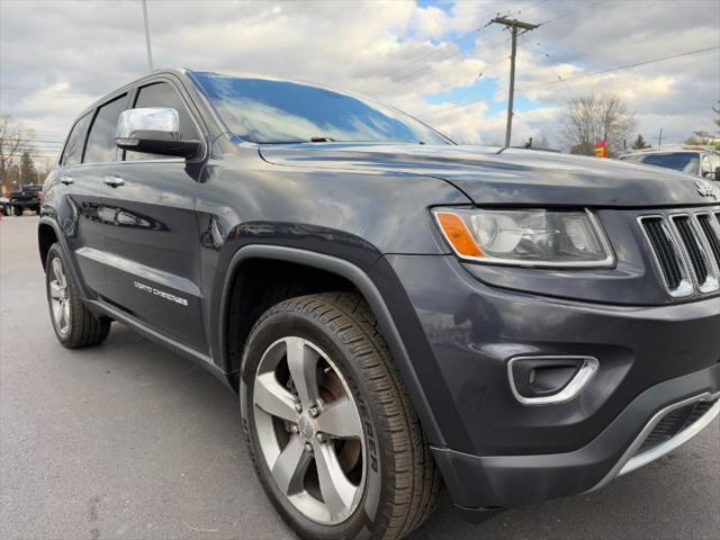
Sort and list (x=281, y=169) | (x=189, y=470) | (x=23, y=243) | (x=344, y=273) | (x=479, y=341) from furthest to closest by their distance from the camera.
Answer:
(x=23, y=243) → (x=189, y=470) → (x=281, y=169) → (x=344, y=273) → (x=479, y=341)

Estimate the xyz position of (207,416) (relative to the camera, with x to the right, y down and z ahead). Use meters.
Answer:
(-0.87, 0.83, 3.18)

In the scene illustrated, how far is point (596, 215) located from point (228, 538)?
1.74m

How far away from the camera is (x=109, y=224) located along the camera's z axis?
10.6 ft

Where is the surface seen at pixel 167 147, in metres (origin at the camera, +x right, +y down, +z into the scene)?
(-0.83, -0.52, 2.40)

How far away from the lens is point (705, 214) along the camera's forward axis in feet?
6.05

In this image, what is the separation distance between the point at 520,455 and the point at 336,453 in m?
0.75

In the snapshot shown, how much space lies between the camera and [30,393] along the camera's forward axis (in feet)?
11.6

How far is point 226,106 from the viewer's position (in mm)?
2594

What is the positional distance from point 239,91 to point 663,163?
9382 mm

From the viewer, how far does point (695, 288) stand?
1.62m

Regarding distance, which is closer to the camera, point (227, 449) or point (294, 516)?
point (294, 516)

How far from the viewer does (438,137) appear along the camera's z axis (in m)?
3.40

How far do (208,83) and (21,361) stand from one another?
9.09ft

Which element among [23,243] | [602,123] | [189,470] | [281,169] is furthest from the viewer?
[602,123]

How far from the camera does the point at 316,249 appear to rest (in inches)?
70.9

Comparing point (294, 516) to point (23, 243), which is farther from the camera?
point (23, 243)

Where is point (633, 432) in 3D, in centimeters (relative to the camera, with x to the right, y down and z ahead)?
(73, 43, 149)

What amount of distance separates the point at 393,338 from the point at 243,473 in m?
1.39

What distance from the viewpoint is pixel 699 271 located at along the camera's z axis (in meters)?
1.69

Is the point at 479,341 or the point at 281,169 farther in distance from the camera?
the point at 281,169

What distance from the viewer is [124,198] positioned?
302 cm

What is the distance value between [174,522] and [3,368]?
257cm
